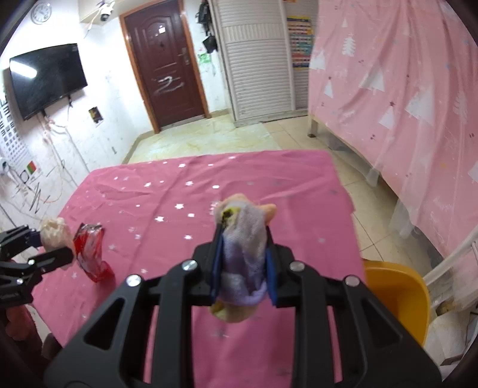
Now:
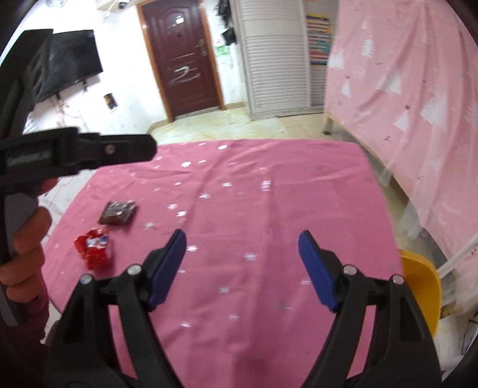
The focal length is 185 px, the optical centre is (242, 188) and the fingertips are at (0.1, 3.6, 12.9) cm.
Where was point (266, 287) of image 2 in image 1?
[206, 314]
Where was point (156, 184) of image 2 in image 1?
[121, 205]
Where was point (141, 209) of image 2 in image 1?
[107, 231]
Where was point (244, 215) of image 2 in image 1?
[192, 238]
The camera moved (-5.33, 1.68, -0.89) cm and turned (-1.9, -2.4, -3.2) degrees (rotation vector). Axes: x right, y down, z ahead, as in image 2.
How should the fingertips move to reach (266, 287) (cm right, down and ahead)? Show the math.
Match in image 1: (206, 314)
Lens distortion: too large to triangulate
Depth by eye ≈ 14.7 cm
Right of the camera ≈ 2.1 cm
Down from the camera ≈ 8.9 cm
From the fingertips = (right, down, depth) - fingertips = (2.1, 8.9, 14.7) - (0.1, 3.6, 12.9) = (2.0, 5.3, 1.8) cm
Between the fingers? no
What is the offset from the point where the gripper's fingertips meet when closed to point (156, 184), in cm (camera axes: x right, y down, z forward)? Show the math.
Match in image 1: (121, 205)
Lens distortion: too large to triangulate
Depth by eye ≈ 27.7 cm
Right of the camera ≈ -14.0 cm
Down from the camera ≈ -0.7 cm
From the fingertips = (right, down, depth) - fingertips = (-14.0, -0.7, 27.7) - (0.1, 3.6, 12.9) = (-14.1, -4.3, 14.8) cm
Between the fingers? no
